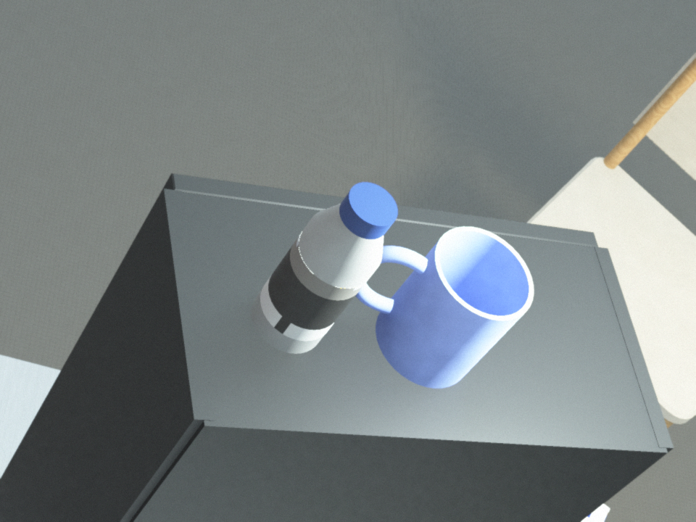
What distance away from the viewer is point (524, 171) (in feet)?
11.137

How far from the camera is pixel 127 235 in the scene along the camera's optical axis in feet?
9.101

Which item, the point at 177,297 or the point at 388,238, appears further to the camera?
the point at 388,238

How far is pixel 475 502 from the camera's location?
0.979 metres

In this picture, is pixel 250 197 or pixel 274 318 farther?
pixel 250 197

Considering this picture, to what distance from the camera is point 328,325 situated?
0.861 meters

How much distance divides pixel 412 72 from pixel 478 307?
254.3 centimetres

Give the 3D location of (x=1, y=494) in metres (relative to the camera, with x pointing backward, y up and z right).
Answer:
(-1.187, -0.191, -0.283)

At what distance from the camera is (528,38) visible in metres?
3.701

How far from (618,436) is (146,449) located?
12.18 inches

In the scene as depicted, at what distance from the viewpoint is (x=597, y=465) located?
3.162 feet

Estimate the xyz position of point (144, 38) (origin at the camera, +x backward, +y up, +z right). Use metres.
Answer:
(-3.100, 0.477, -0.435)

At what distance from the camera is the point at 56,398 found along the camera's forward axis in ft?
3.521

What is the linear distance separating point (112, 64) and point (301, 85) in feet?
1.453

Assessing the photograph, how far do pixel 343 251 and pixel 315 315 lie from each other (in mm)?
55

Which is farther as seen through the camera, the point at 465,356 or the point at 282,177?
the point at 282,177

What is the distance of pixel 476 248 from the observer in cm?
90.0
